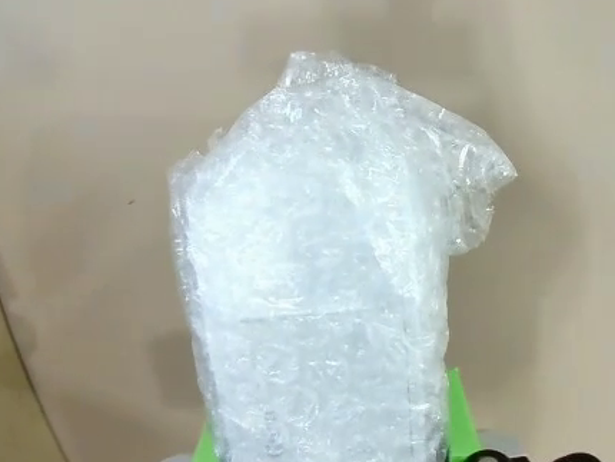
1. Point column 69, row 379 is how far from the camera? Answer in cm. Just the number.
19.5
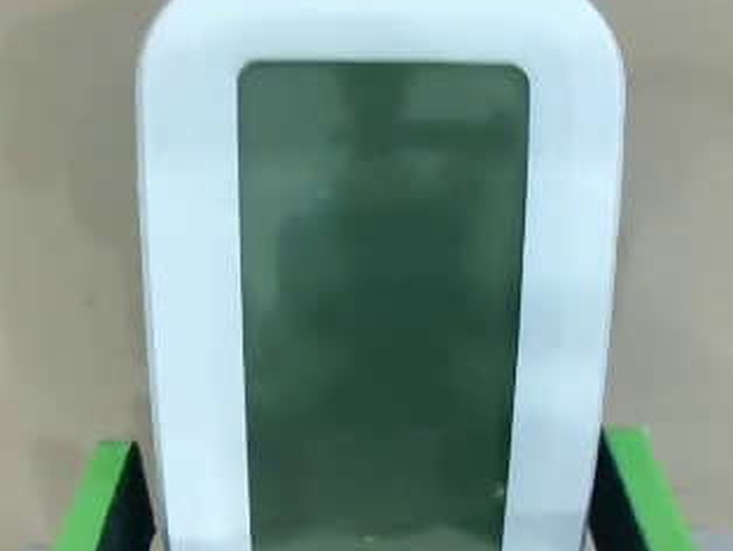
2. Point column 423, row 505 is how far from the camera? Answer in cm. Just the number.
13.1
